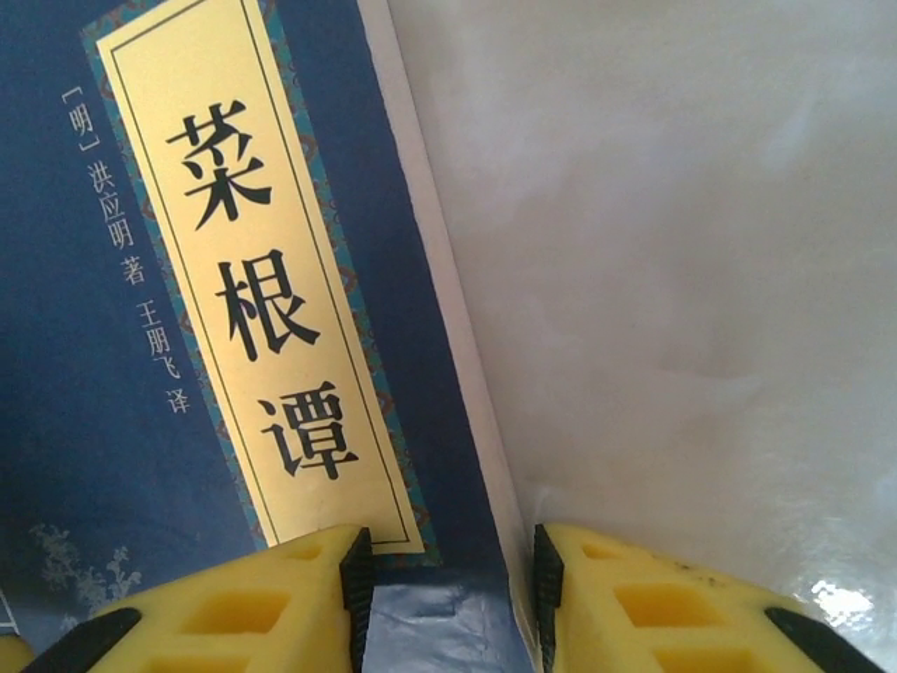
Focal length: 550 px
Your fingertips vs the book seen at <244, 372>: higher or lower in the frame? lower
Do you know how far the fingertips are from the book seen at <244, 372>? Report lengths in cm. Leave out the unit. 4.6
